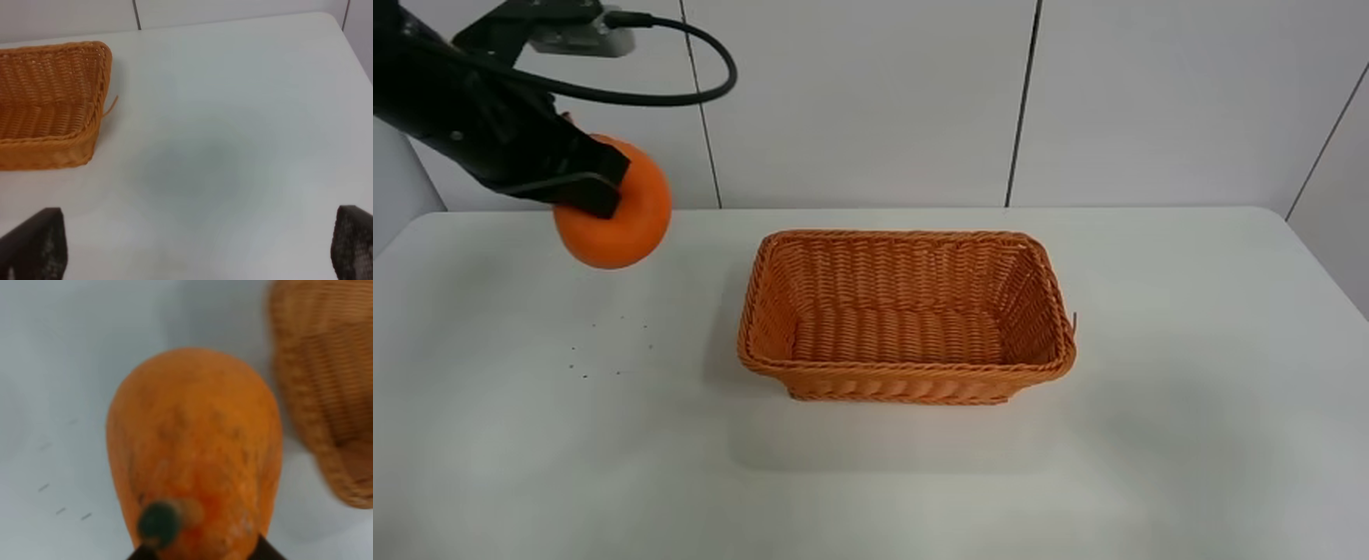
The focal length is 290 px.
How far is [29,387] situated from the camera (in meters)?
0.305

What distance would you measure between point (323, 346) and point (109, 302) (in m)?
0.245

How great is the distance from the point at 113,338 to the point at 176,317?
0.075 metres

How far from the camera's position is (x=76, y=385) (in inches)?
12.10

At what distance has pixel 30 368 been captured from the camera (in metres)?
0.311

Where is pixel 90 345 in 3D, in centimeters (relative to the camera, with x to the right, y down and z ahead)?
(-10.5, -6.8, 31.9)

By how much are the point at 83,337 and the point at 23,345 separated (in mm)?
65

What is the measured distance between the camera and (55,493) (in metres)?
0.281

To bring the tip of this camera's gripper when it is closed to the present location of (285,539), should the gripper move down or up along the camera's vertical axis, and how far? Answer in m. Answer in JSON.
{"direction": "down", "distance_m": 0.090}

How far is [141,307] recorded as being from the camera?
33.3 centimetres

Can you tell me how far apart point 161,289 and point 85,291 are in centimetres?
8.8

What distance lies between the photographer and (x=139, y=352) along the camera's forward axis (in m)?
0.319

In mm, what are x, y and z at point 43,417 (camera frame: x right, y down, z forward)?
(-145, 11, 297)

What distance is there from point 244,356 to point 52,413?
0.214 meters

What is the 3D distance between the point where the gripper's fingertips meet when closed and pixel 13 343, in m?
0.299

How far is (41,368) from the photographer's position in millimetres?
311

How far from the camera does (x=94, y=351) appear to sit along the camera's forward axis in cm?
31.8

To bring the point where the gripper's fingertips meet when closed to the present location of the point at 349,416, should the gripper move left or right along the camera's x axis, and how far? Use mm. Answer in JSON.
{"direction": "right", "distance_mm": 166}

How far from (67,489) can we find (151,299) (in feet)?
0.740

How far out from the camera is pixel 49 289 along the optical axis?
335mm

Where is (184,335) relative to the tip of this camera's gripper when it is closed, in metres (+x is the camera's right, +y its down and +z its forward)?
(-0.007, -0.120, 0.209)

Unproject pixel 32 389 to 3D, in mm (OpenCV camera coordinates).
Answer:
(-161, -19, 304)
